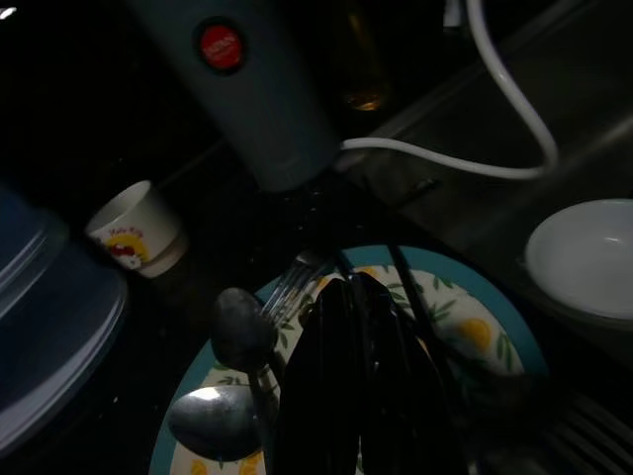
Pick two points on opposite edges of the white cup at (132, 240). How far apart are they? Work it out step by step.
Real size ≈ 7.4 cm
Edges: (112, 256), (170, 211)
Size in the image = √((170 − 112)² + (256 − 211)²) = 73 px
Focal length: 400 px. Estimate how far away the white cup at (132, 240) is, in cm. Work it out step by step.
Distance from the camera = focal length × real size ÷ size in the image = 400 × 7.4 ÷ 73 = 40.5 cm
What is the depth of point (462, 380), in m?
0.192
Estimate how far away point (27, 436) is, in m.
0.341
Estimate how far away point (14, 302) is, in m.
0.316
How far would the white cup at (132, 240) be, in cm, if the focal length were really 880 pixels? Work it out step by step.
Distance from the camera = focal length × real size ÷ size in the image = 880 × 7.4 ÷ 73 = 89.2 cm
